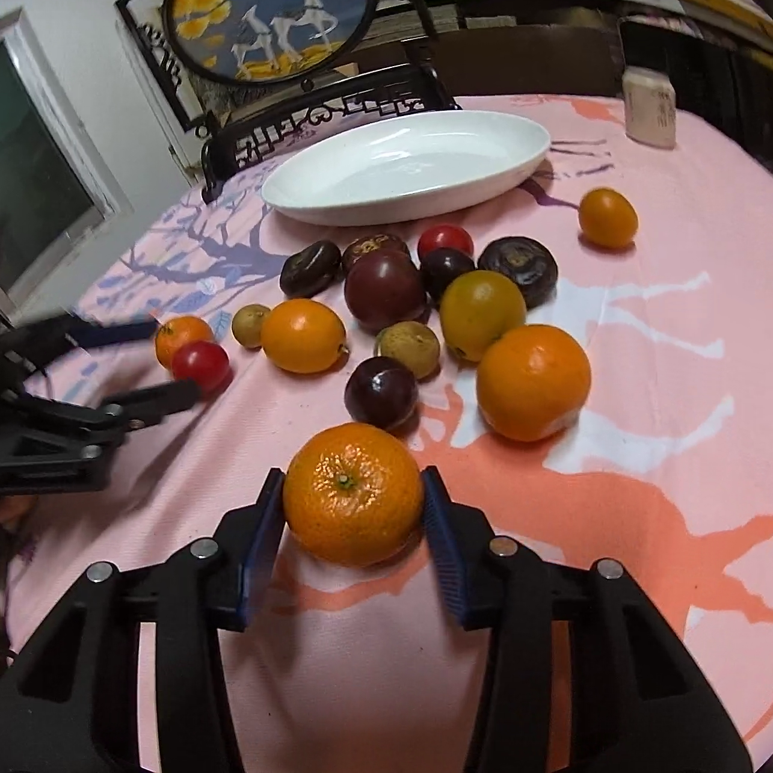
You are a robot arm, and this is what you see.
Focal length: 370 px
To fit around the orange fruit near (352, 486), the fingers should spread 0.042 meters.
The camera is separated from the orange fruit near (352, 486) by 0.101 meters.
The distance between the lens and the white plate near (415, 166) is 0.303 meters.
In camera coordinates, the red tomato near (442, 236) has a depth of 0.181 meters.
